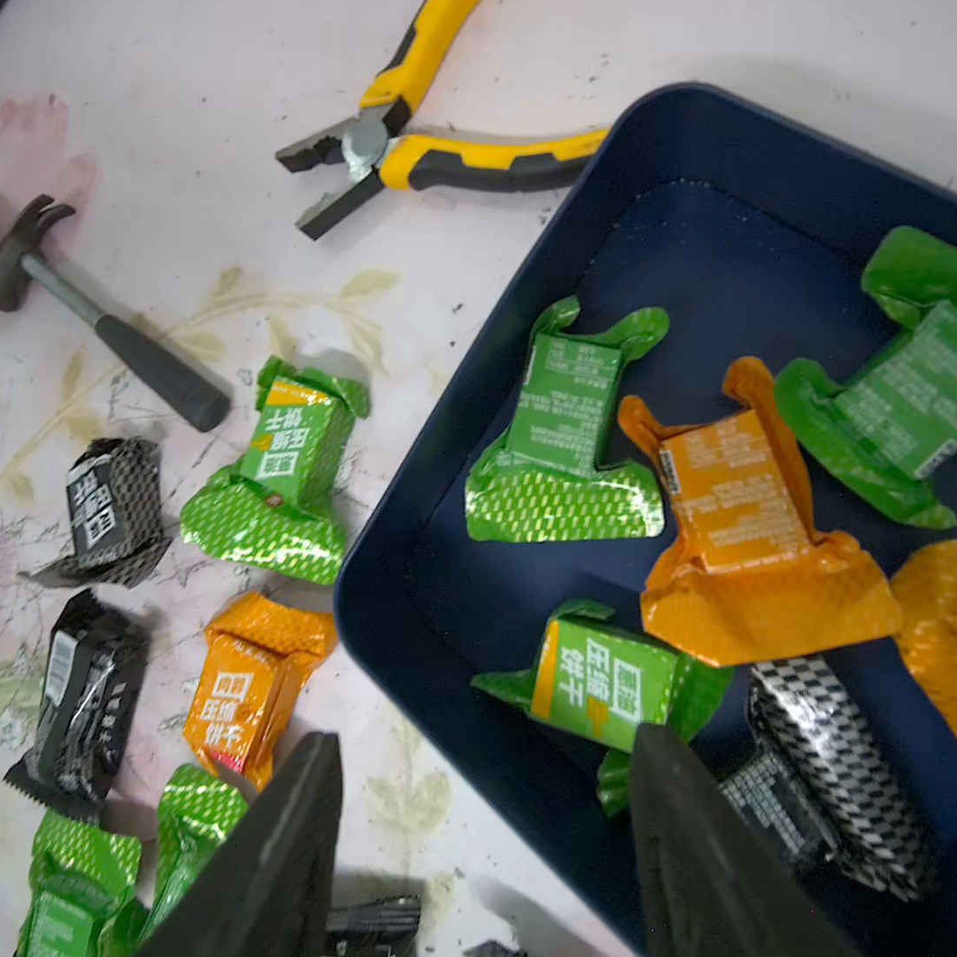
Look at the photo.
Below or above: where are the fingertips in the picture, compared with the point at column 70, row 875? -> Above
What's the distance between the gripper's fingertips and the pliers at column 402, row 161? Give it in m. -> About 0.206 m
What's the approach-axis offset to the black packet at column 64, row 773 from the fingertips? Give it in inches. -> About 3.9 in
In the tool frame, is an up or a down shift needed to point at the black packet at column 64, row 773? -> Down
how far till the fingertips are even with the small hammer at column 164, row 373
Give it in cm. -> About 18.7 cm
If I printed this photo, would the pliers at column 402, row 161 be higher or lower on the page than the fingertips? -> Higher
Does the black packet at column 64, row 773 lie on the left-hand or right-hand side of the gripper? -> Left
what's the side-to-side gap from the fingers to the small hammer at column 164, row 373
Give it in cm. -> Left: 14.5 cm
